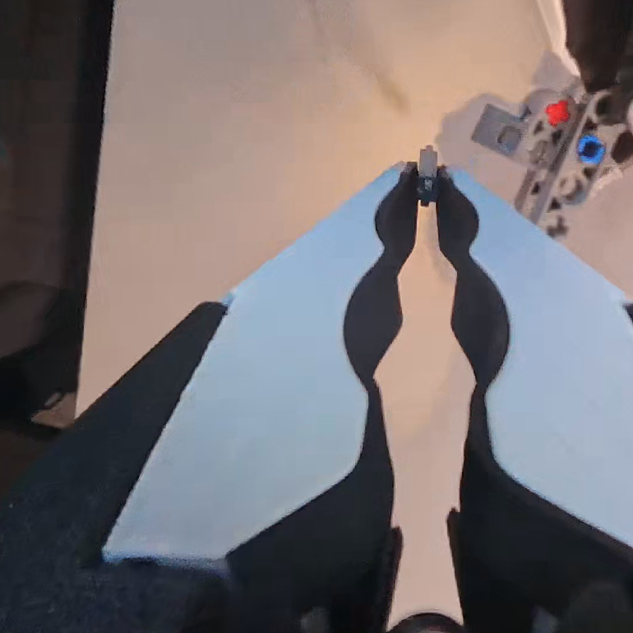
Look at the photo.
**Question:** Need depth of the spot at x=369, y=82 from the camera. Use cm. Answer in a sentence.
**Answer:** The depth of the spot at x=369, y=82 is 18.7 cm.

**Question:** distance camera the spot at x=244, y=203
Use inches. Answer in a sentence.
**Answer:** The estimated depth of the spot at x=244, y=203 from the camera is 8.5 in.

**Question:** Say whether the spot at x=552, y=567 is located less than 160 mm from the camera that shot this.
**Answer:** yes

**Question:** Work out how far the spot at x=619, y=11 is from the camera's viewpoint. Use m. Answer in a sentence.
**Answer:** The spot at x=619, y=11 lies at roughly 0.080 m from the camera.

